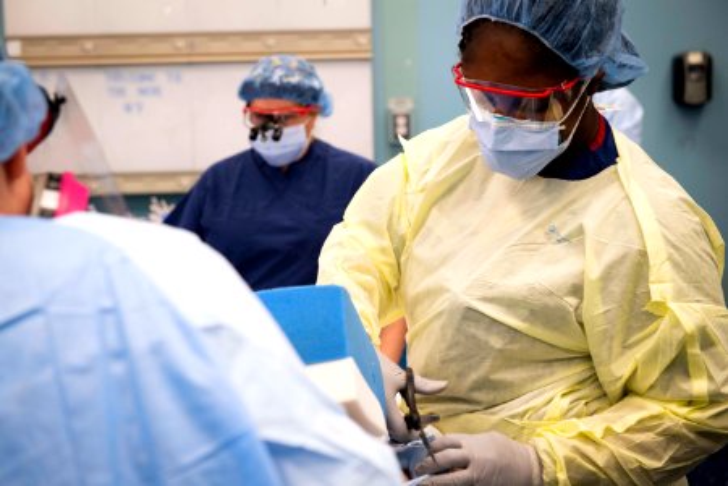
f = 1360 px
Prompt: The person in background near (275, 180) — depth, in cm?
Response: 282.4 cm

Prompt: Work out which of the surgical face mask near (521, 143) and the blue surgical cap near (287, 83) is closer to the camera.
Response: the surgical face mask

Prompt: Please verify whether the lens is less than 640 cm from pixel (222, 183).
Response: yes

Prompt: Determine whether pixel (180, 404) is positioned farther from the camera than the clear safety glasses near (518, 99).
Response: no

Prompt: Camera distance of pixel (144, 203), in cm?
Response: 349.8 cm

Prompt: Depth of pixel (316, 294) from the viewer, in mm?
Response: 1706 mm

